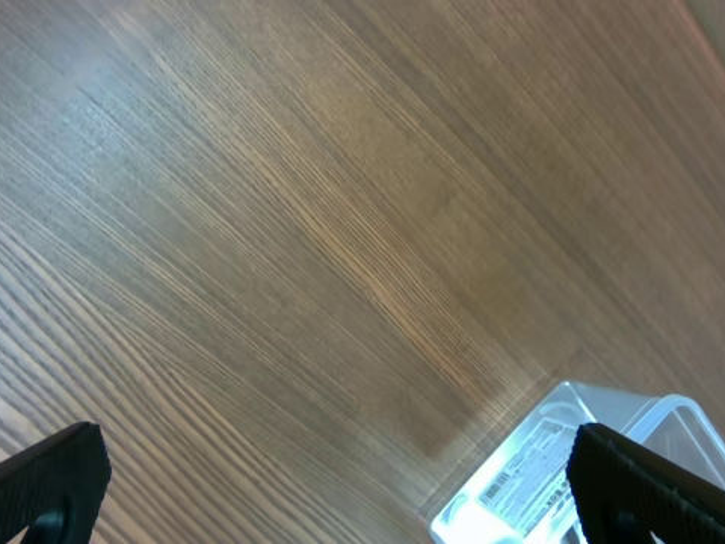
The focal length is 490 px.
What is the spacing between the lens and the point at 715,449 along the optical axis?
320mm

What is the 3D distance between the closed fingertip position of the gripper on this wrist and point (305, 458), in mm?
250

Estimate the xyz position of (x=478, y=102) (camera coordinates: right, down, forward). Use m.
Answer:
(0.085, -0.125, 0.365)

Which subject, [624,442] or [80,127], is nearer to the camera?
[624,442]

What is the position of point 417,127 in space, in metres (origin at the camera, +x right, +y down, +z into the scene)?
(0.039, -0.102, 0.349)

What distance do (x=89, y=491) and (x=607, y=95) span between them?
1.459 ft

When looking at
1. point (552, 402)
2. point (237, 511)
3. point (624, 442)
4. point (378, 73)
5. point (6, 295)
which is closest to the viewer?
point (624, 442)

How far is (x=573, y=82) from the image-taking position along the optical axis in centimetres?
39.4

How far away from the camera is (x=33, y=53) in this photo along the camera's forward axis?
0.881ft

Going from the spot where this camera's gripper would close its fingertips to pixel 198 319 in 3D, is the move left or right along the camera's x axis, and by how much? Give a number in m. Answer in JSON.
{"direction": "left", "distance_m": 0.097}

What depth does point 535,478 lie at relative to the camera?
1.032ft

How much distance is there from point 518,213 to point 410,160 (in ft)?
0.319

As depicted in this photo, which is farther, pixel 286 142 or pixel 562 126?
pixel 562 126

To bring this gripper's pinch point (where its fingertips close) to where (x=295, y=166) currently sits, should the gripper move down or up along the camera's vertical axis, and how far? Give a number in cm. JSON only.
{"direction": "up", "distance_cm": 10.3}

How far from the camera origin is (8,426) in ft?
0.875

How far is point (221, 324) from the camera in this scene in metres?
0.306

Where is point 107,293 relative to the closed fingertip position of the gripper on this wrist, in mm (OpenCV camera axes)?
(-146, -21, 188)

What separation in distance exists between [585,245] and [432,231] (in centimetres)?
13.7

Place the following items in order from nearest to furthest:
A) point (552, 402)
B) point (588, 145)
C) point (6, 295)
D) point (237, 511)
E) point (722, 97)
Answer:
point (6, 295)
point (237, 511)
point (552, 402)
point (588, 145)
point (722, 97)

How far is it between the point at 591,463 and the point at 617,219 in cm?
37.0

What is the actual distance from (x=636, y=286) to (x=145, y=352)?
1.263 feet

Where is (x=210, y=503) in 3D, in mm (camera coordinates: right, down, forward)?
(-96, 147, 305)

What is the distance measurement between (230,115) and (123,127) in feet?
0.209

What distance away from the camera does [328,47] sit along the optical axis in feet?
1.071

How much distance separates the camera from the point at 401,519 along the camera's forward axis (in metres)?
0.349

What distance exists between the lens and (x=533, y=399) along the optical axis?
1.264ft

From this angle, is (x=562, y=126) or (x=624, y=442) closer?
(x=624, y=442)
